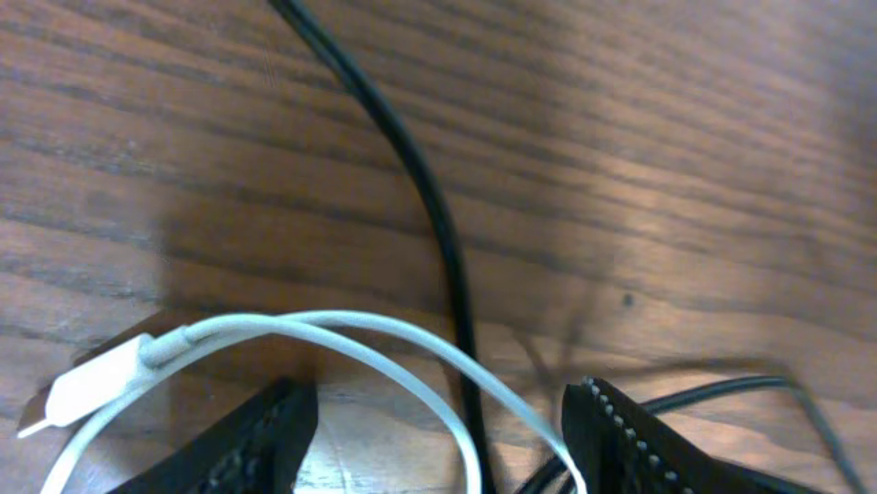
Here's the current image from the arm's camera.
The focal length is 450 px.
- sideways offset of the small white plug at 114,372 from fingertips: left by 60 millimeters
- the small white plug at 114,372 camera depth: 81 millimeters
